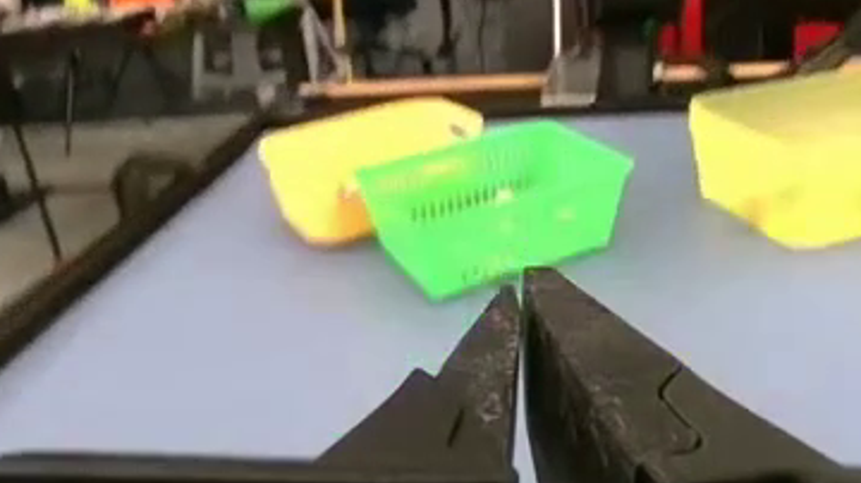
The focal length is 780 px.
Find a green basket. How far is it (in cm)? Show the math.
Pixel: (489, 206)
Edges: (381, 240), (632, 162)
Size in pixels = sqrt((632 - 381)^2 + (240 - 162)^2) = 263 px
True size: about 15.8 cm
Distance = focal length * true size / size in pixels = 780 * 15.8 / 263 = 46.9 cm
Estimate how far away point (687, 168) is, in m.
0.56
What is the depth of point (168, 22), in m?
2.13
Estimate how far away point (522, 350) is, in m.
0.09
